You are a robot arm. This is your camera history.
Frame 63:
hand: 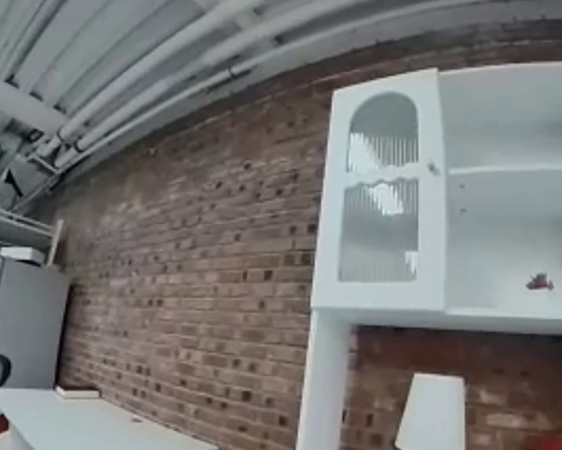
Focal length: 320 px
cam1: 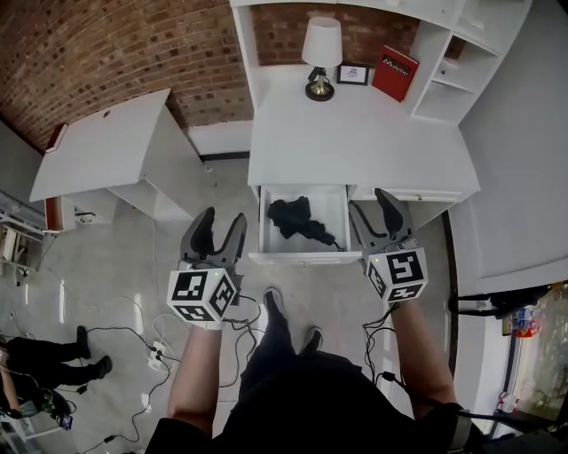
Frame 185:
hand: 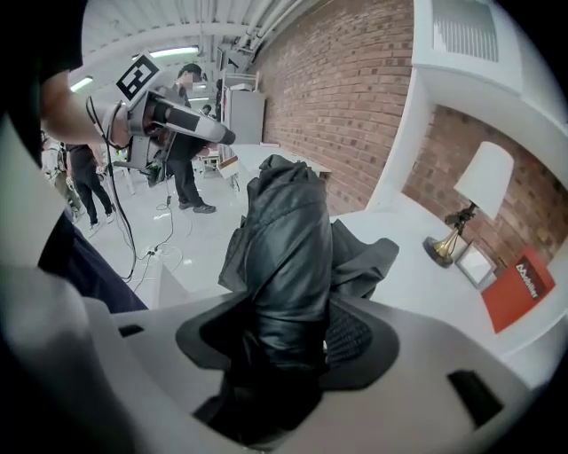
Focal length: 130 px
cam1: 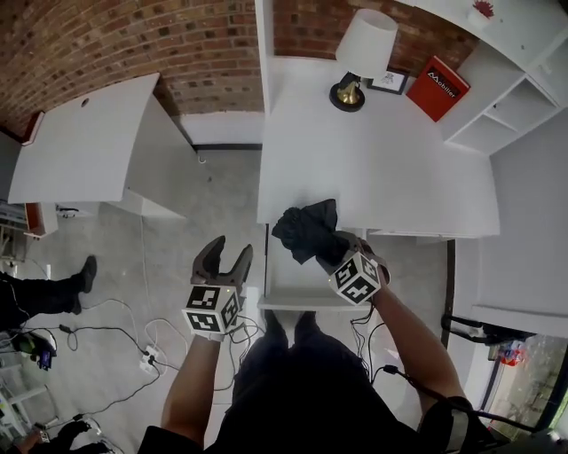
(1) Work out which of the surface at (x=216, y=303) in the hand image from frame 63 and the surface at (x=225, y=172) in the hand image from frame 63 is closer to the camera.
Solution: surface at (x=216, y=303) in the hand image from frame 63
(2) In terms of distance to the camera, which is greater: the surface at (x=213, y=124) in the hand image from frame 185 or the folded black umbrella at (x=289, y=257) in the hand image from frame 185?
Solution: surface at (x=213, y=124) in the hand image from frame 185
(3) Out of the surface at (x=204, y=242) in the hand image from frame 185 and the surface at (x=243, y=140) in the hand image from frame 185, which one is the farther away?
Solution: surface at (x=243, y=140) in the hand image from frame 185
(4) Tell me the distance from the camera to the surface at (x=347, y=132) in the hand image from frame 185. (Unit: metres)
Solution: 0.73
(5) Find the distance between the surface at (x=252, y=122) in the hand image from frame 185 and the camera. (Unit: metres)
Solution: 1.71
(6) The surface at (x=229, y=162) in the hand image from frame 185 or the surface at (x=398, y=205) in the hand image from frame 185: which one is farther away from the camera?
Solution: surface at (x=229, y=162) in the hand image from frame 185
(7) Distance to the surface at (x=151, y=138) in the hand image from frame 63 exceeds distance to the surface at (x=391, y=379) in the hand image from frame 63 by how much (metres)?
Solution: 1.44
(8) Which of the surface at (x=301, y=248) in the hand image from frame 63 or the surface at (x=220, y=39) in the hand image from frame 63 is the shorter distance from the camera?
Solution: surface at (x=301, y=248) in the hand image from frame 63
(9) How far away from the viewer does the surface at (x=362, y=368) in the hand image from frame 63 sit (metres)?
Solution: 0.89
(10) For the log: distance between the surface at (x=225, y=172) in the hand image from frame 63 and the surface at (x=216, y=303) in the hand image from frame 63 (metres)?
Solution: 0.66
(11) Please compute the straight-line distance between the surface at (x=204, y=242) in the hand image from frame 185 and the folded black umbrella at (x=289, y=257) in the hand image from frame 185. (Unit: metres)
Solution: 1.37
